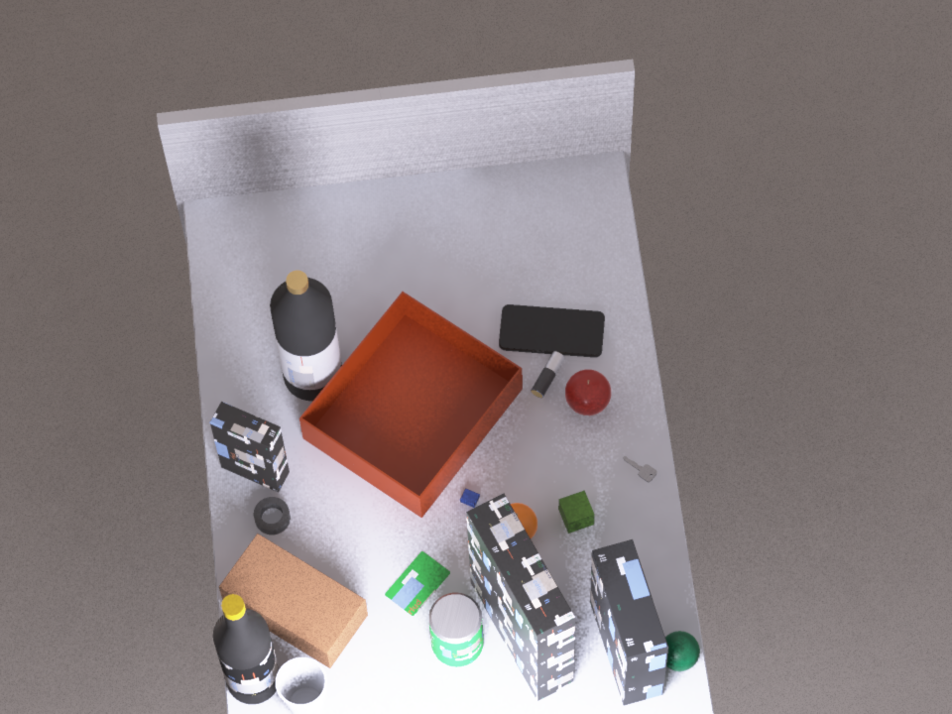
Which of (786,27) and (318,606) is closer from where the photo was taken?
(318,606)

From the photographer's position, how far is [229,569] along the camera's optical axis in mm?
4229

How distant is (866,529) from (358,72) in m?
1.263

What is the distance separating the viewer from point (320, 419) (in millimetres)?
4322

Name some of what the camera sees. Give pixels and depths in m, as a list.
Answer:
- box (296, 600): 4.137 m
- can (456, 630): 4.067 m

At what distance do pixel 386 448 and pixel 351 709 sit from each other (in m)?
0.398

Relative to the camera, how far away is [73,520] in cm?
506.2

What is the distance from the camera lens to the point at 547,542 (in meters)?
4.236

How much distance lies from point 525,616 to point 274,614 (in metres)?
0.414

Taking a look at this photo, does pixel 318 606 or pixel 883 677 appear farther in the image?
pixel 883 677

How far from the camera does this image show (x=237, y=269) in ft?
14.541

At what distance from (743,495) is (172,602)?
98.9cm

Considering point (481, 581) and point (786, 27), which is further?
point (786, 27)

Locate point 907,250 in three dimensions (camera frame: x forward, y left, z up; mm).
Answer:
(5246, -767, 189)

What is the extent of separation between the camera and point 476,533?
156.10 inches

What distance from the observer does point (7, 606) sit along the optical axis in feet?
16.400

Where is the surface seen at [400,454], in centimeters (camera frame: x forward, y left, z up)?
(429.6, 11.0, -14.2)

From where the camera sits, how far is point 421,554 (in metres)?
4.232
